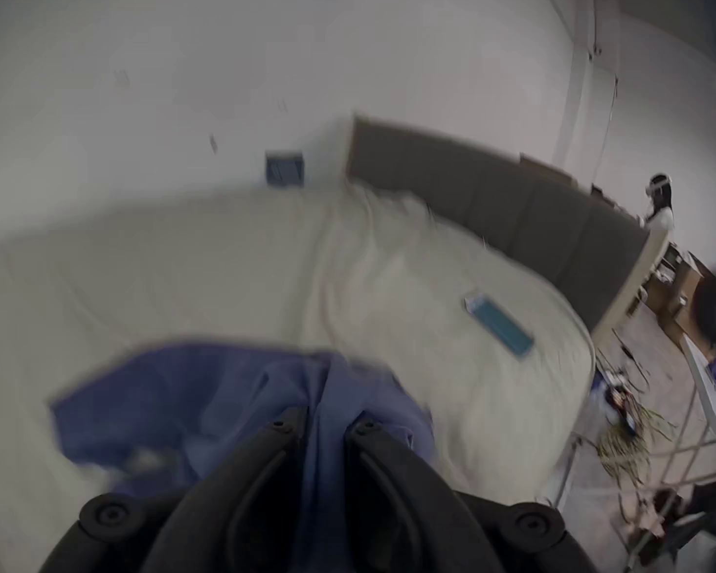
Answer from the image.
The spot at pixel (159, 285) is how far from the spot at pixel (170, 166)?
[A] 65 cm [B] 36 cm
A

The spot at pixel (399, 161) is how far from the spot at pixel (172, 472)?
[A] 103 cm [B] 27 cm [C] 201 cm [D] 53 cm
A

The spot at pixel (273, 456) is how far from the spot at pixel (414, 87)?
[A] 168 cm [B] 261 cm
A

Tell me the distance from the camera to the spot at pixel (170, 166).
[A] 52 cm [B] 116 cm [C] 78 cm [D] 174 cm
C

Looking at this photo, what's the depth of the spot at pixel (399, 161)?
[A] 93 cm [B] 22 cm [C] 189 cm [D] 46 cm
A

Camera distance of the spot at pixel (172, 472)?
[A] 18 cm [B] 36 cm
A

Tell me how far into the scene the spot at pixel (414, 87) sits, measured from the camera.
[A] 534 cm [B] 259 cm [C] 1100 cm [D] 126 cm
D

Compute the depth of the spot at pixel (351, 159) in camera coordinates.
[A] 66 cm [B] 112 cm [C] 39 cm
B

